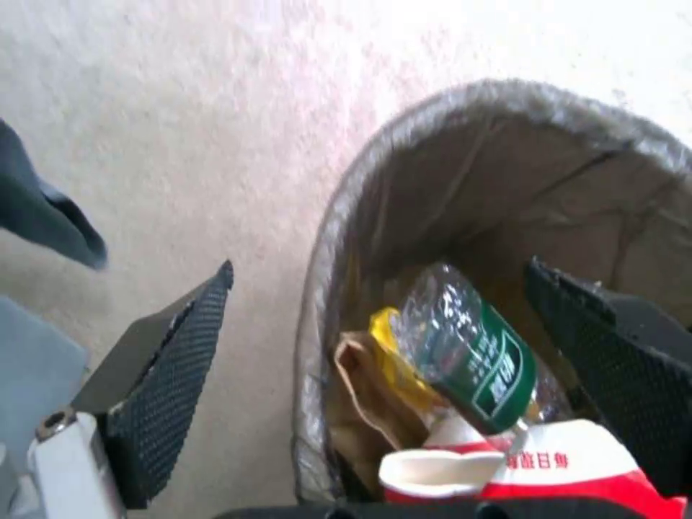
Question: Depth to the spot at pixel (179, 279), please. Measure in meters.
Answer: 0.418 meters

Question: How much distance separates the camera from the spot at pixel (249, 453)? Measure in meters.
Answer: 0.375 meters

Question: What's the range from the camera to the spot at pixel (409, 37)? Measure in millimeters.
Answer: 601 millimeters

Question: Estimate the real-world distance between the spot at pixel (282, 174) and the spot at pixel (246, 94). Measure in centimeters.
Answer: 11.0 centimeters

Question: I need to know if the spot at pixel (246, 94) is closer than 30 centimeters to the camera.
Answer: no

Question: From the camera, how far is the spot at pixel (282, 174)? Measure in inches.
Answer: 18.9 inches

